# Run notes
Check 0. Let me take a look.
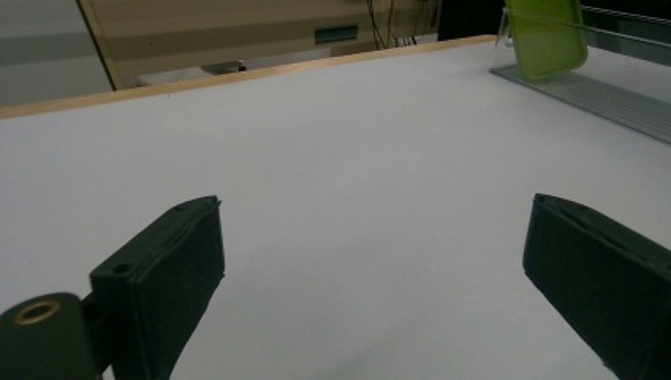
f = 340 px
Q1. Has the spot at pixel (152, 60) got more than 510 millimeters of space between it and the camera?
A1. Yes.

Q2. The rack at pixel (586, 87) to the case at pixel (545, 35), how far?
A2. 70 millimeters.

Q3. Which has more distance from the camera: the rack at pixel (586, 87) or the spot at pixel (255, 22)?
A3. The spot at pixel (255, 22).

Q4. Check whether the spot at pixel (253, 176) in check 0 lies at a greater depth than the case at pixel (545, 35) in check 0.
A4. No.

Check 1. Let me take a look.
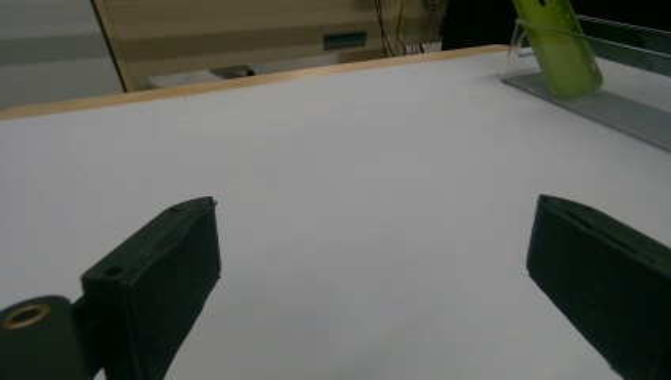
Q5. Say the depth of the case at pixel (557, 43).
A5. 366 millimeters.

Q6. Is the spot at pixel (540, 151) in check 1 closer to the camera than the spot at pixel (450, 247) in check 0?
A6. No.

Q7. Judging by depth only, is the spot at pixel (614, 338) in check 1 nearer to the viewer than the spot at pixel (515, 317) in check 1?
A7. Yes.

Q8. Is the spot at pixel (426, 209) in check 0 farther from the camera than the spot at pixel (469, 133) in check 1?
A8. No.

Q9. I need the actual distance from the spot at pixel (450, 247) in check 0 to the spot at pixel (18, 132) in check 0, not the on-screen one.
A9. 374 millimeters.

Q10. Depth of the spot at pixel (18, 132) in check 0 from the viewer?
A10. 304 millimeters.

